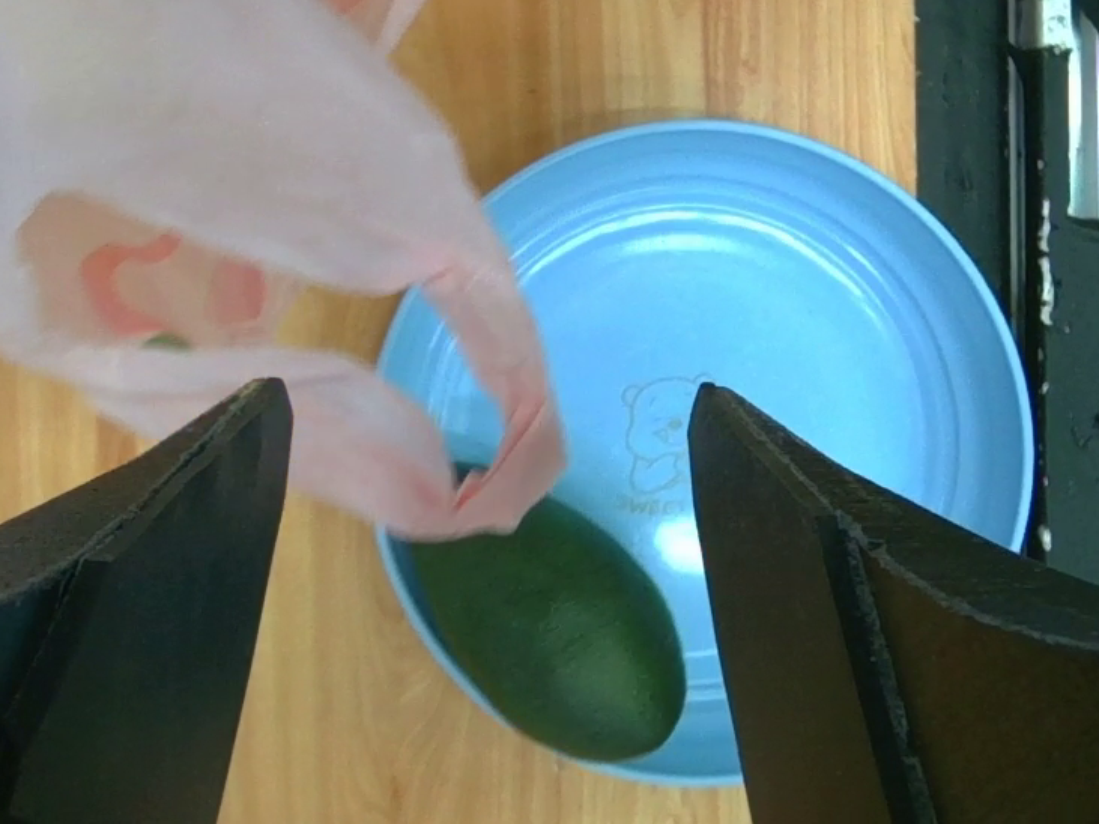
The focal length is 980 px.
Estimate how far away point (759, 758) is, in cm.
11.2
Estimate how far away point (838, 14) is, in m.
0.32
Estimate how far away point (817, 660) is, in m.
0.09
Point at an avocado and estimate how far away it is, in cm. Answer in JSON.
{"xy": [554, 623], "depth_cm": 26.8}
